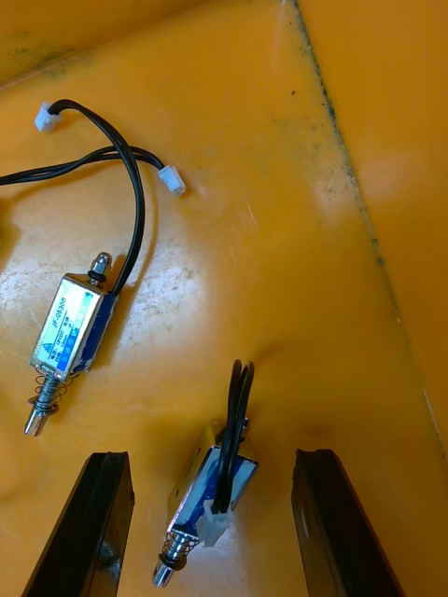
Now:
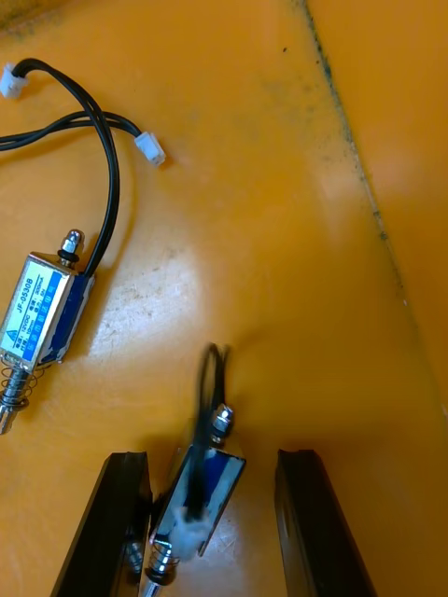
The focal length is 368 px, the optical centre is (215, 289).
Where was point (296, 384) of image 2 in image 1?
[300, 393]
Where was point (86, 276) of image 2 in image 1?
[113, 295]
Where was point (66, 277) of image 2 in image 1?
[97, 296]
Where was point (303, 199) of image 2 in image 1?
[309, 227]
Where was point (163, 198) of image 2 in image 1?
[182, 224]
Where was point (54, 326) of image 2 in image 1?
[85, 340]
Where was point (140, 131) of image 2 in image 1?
[163, 165]
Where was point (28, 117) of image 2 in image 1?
[60, 148]
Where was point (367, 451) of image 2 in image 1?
[363, 453]
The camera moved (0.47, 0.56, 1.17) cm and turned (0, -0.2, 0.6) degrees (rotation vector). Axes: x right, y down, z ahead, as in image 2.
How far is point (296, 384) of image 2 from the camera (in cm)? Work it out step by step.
In image 1: (300, 393)
Lens distortion: small
Corrected for the turn = (300, 393) rotated by (0, 0.2, -0.6) degrees = (302, 392)
Parallax in y = 392 - 384 = 8 px, too small to triangulate
Estimated depth: about 10.7 cm
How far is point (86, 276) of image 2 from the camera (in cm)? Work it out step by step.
In image 1: (113, 295)
Lens distortion: small
Corrected for the turn = (113, 295) rotated by (0, 0.2, -0.6) degrees = (114, 296)
Parallax in x = 114 - 86 = 28 px
Pixels from centre = 114 - 215 = -101 px
Depth = (focal length * move right - pixels from centre * move ahead) / parallax = (368 * 0.47 - (-101) * 1.17) / 28 = (172.96 - (-118.17)) / 28 = 291.13 / 28 = 10.4 cm
